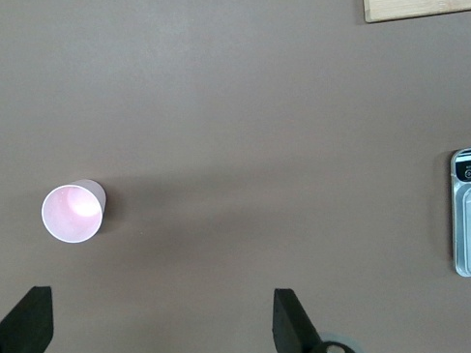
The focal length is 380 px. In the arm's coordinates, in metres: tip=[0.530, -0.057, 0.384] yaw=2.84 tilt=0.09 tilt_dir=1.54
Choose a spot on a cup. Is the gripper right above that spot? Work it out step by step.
Cup: pixel (73, 208)
Spot straight below the gripper: (174, 150)
Gap right in the image ~ -0.149 m
Gap up in the image ~ -0.079 m
Image right, in the arm's axes = (cos(yaw), sin(yaw)) = (cos(2.84), sin(2.84)) = (-0.955, 0.297)
Image up, in the arm's axes = (-sin(yaw), cos(yaw)) = (-0.297, -0.955)
Move = gap right * image right + gap up * image up = -0.149 * (-0.955, 0.297) + (-0.079) * (-0.297, -0.955) = (0.166, 0.031) m
Goal = tip + move = (0.530, -0.057) + (0.166, 0.031) = (0.696, -0.026) m
Distance to move = sqrt(0.166**2 + 0.031**2) = 0.169 m
Lined up (within 0.02 m)? 0.169 >= 0.02, so no
